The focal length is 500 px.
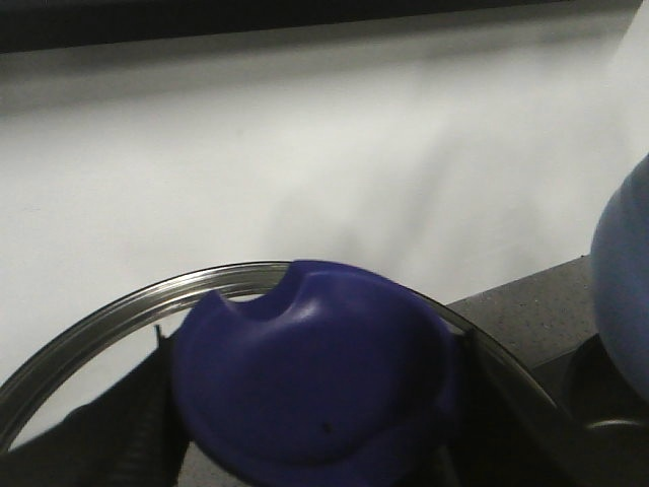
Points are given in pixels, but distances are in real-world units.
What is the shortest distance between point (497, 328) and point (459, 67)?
25.4cm

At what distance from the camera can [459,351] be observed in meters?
0.110

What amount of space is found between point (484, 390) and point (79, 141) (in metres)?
0.260

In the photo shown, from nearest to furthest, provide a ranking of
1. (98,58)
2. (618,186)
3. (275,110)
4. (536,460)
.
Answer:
(536,460)
(98,58)
(275,110)
(618,186)

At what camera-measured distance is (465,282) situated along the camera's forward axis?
516 mm

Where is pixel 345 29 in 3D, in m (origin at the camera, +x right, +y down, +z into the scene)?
(0.013, -0.124, 0.323)

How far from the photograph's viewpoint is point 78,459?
61 mm

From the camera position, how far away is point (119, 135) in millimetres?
289

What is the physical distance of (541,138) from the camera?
0.458 metres

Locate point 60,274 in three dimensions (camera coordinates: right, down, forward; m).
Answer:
(-0.165, 0.032, 0.313)

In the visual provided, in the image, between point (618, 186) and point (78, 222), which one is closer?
point (78, 222)

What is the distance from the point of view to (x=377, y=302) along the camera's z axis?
0.121 meters

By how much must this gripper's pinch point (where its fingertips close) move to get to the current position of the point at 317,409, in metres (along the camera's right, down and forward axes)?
(-0.001, 0.006, -0.011)

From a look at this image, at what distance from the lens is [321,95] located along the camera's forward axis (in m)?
0.338

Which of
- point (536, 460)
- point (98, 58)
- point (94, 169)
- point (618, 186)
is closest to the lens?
point (536, 460)

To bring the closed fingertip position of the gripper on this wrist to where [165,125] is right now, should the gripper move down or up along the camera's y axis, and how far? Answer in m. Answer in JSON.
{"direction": "up", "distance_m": 0.091}

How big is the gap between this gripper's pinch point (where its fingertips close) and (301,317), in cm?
1.2

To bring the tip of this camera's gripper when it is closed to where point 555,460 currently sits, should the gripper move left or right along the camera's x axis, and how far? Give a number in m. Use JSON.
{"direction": "right", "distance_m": 0.034}

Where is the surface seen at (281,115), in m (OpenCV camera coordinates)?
(-0.029, -0.071, 0.330)

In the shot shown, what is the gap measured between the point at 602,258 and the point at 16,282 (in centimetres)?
31.2

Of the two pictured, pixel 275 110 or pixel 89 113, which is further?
pixel 275 110

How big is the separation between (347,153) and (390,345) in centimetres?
26.7

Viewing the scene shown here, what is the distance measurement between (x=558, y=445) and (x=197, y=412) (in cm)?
6.2

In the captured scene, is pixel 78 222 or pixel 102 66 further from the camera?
pixel 78 222

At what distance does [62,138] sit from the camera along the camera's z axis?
0.906 feet

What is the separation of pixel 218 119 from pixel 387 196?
158mm

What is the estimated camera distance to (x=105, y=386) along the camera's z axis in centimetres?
7.4
